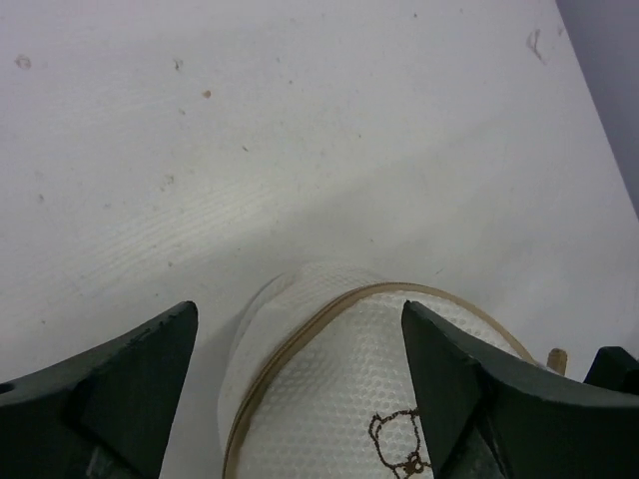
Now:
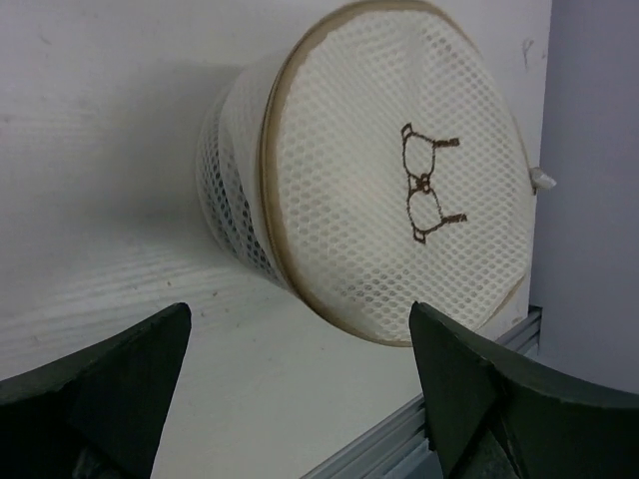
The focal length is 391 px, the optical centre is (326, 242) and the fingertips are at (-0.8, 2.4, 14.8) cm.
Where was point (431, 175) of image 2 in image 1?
[419, 449]
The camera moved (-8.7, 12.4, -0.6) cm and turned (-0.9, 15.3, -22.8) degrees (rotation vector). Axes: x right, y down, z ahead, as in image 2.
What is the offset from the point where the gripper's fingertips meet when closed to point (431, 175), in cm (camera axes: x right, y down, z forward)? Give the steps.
Same point in image 1: (419, 449)
Lens distortion: small
Without the rotation = (419, 449) rotated by (0.9, -15.3, 22.8) degrees = (230, 441)
Shift in y = 441 - 175 = 266 px
Pixels from centre = 441 - 242 = 199 px
Depth = (focal length × move down - pixels from centre × move ahead) / shift = (391 × 12.4 - 199 × (-0.6)) / 266 = (4848.4 - (-119.4)) / 266 = 4967.8 / 266 = 18.7 cm
Right of the camera = (x - centre x) × depth / focal length = (431 - 326) × 18.7 / 391 = 5.0 cm
Down from the camera = (y - centre y) × depth / focal length = (175 - 242) × 18.7 / 391 = -3.2 cm
From the fingertips = (right, down, depth) - fingertips = (5.0, -3.2, 18.7) - (-0.8, 2.4, 14.8) = (5.8, -5.6, 3.9) cm
Between the fingers? no
